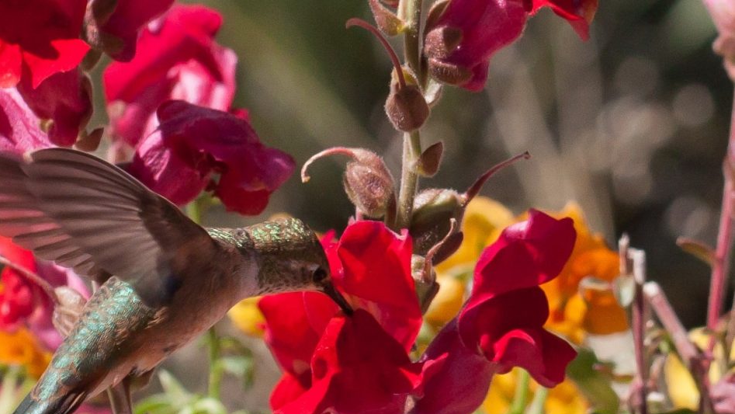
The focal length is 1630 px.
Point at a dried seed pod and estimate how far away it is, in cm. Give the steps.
Pixel: (362, 181)
Endpoints: (324, 150), (393, 205)
Span in pixels = √((393 − 324)² + (205 − 150)²) = 88 px
Real span ≈ 1.5 cm
Depth = focal length × real span ÷ span in pixels = 1630 × 1.5 ÷ 88 = 27.8 cm
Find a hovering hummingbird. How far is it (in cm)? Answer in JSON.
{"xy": [117, 258], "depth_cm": 29.6}
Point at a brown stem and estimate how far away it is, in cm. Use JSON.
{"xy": [642, 366], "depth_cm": 32.4}
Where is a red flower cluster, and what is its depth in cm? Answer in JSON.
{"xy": [383, 343], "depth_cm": 28.5}
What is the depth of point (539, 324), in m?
0.298
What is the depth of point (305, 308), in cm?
31.1
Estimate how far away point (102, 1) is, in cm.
29.8
